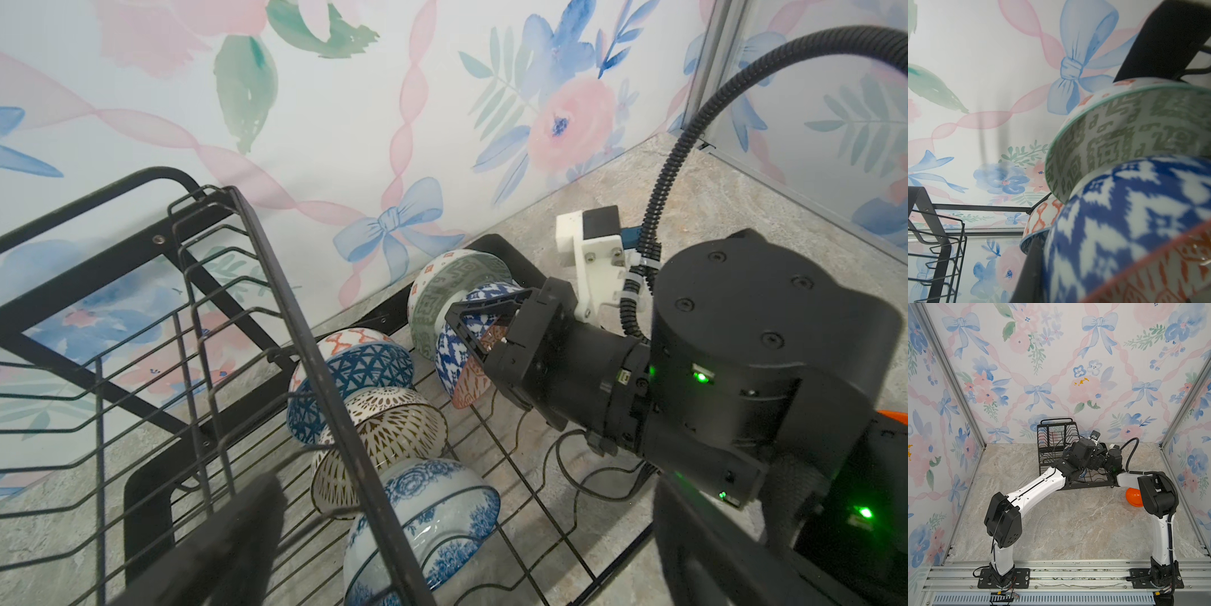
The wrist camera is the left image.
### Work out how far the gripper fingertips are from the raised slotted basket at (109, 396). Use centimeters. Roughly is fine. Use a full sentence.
The straight-line distance between the gripper tips and the raised slotted basket at (109, 396) is 31 centimetres.

